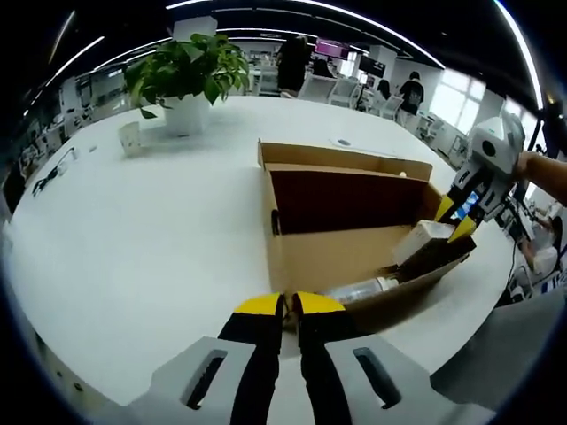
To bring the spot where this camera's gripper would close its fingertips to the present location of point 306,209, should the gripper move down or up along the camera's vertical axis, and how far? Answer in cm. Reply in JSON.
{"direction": "up", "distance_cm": 5.2}

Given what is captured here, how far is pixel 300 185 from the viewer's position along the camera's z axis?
0.746 ft

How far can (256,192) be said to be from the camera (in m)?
0.316

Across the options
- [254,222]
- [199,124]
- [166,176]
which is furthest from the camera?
[199,124]

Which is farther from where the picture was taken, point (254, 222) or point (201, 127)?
point (201, 127)

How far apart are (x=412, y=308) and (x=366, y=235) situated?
0.456 ft

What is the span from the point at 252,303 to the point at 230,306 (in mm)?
113

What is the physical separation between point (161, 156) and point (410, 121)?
12.643 feet

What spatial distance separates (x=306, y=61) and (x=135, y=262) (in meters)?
2.869

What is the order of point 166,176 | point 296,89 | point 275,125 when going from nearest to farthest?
point 166,176 → point 275,125 → point 296,89

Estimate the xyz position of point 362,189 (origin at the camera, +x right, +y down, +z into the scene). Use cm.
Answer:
(10.3, -3.0, 25.0)

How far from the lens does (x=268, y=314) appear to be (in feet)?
0.260

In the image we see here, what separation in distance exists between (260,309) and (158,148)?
50.6 cm

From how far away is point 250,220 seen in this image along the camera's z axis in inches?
10.67

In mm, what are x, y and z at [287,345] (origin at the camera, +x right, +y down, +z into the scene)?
(-3, 141, 158)

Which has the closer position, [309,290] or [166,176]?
[309,290]

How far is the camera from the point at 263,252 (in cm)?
23.5

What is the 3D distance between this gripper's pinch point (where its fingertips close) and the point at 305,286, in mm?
94

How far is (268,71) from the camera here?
7.625ft

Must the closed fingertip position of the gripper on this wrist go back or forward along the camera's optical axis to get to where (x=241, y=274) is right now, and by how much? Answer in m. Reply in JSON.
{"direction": "forward", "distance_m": 0.085}

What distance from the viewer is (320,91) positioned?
5.887 feet

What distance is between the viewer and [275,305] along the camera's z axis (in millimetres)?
90

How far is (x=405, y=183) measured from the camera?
0.262m

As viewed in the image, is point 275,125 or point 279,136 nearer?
point 279,136

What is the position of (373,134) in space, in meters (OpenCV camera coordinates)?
(0.351, -0.320, 0.687)

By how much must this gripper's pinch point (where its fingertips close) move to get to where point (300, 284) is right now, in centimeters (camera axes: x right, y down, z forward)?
(1.5, 3.7, 8.4)

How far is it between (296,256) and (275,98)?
0.932 metres
